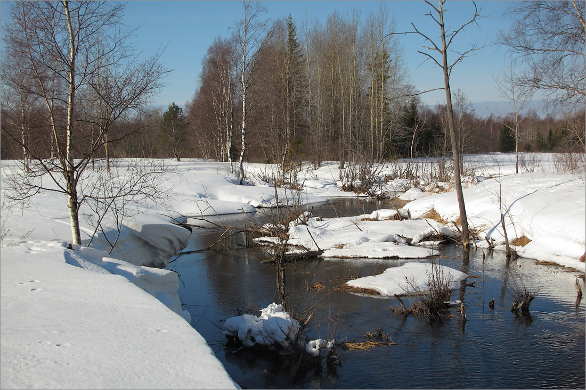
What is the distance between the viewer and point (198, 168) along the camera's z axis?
2922 centimetres

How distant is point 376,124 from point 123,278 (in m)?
32.5

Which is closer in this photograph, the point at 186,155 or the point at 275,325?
the point at 275,325

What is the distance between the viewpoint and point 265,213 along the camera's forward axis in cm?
1388

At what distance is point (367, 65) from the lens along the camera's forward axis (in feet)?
126

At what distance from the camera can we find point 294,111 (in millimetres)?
33844

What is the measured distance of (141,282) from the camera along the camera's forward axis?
6.29m

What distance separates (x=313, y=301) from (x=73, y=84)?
5944 millimetres

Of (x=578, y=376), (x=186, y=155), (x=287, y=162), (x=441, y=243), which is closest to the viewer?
(x=578, y=376)

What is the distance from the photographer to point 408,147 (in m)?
40.6

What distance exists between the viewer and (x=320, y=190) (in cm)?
2850

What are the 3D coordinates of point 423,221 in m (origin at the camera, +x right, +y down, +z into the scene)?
(4.51, 0.92, 14.55)

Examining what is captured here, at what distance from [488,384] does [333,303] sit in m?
3.29

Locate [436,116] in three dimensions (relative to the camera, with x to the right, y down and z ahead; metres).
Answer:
(16.54, -9.02, 48.59)

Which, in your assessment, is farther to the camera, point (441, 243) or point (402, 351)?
point (441, 243)

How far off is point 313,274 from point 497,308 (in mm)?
4103

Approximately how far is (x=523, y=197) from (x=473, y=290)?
5.44m

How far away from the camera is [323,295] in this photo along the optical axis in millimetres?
8562

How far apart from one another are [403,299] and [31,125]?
7483 mm

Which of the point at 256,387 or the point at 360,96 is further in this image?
the point at 360,96

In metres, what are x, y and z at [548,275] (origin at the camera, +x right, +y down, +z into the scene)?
(5.73, 1.80, 9.44)

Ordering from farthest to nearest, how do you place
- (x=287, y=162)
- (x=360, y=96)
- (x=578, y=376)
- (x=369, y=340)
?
(x=360, y=96), (x=287, y=162), (x=369, y=340), (x=578, y=376)

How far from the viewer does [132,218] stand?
458 inches
